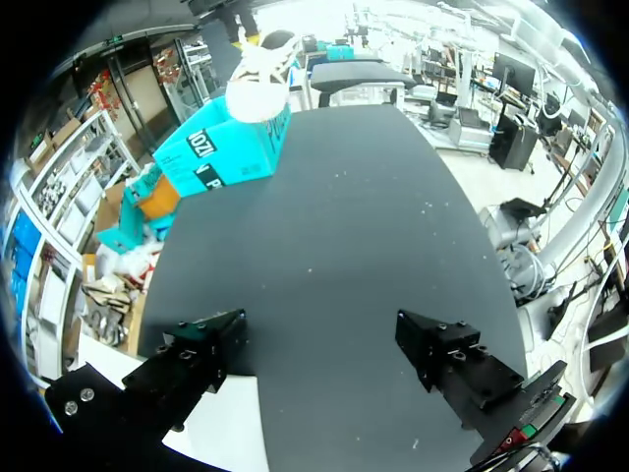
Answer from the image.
1. Say which is more distant from the camera: the point at column 373, row 94 or the point at column 426, row 321.
It would be the point at column 373, row 94.
2. Find the real distance, not the image one, between the point at column 214, row 192 and the point at column 225, row 218. I need it in inches.
approx 4.6 in
3. What's the straight distance from the point at column 487, row 267 over to the point at column 426, row 321 (inches)?
My estimate is 11.2 in.
4. Checking: how far is the point at column 214, row 192 from my camera right now (inches)?
About 18.0 in.
5. How far is the point at column 487, row 267 from me, looking through this camera (inches)?
Maybe 10.0 in.
6. What's the z-distance of the point at column 399, row 356 from the camera (inches)?
The point at column 399, row 356 sits about 8.5 in away.
